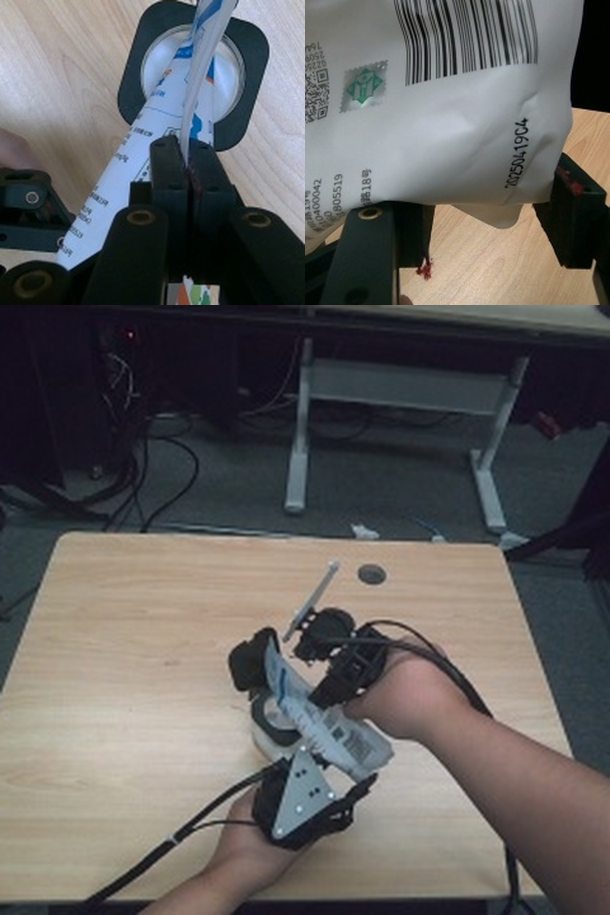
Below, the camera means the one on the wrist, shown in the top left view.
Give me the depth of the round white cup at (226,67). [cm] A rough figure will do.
19 centimeters
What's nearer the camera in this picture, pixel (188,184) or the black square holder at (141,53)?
pixel (188,184)
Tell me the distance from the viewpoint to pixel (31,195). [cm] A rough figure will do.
13 centimeters
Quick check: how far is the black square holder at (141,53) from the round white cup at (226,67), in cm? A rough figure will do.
5 centimeters
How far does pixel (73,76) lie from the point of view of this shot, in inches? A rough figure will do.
10 inches
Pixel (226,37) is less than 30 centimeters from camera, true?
yes
